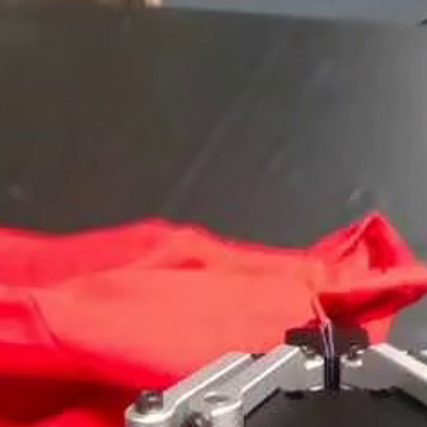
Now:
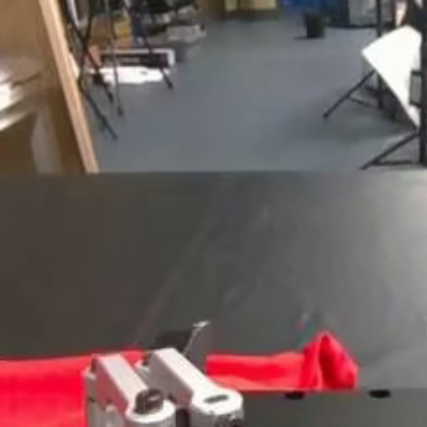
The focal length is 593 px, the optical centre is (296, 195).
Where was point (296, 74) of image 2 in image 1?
out of view
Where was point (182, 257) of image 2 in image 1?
[229, 112]
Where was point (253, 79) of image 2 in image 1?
out of view
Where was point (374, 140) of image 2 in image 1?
out of view
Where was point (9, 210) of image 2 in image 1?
[56, 41]
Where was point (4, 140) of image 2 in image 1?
out of view
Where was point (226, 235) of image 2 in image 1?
[280, 92]
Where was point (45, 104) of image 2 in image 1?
out of view
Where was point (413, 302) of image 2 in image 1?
out of view
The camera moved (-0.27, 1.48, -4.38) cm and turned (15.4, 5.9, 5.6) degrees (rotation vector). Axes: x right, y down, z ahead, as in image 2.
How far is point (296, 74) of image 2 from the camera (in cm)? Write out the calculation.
In image 1: out of view, so can't triangulate
Depth ≈ 440.4 cm
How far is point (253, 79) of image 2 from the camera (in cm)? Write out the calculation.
In image 1: out of view, so can't triangulate
Depth ≈ 433.4 cm
